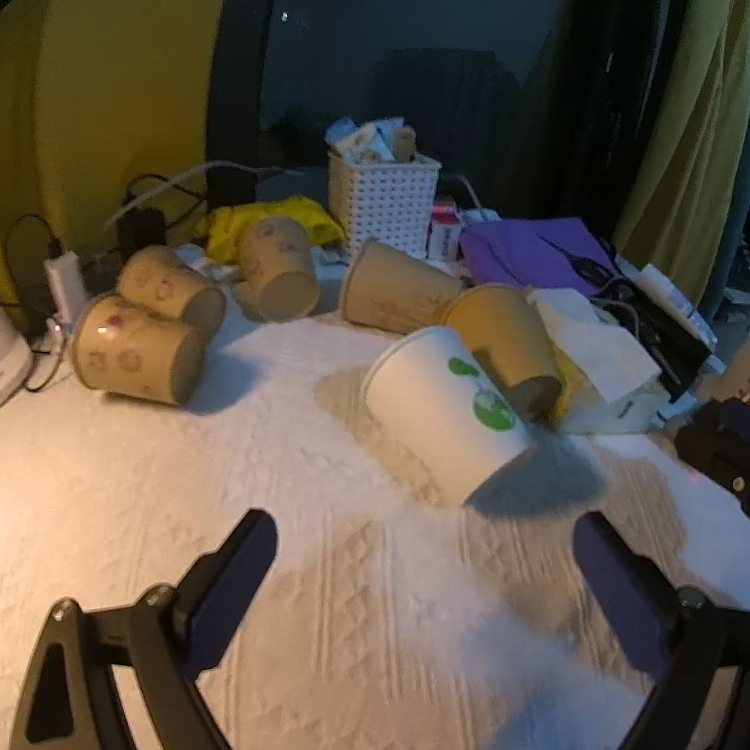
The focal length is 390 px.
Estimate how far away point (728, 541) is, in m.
0.216
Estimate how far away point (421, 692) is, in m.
0.141
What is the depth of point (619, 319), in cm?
34.5
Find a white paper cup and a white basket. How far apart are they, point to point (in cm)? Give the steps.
White paper cup: pixel (426, 390), depth ≈ 19.3 cm
White basket: pixel (384, 201), depth ≈ 35.2 cm
Offset in the image plane ≈ 20.5 cm
Depth offset = 35.2 - 19.3 = 15.9 cm
Straight-line distance = sqrt(offset in the image plane^2 + depth offset^2) = sqrt(20.5^2 + 15.9^2) = 25.9 cm
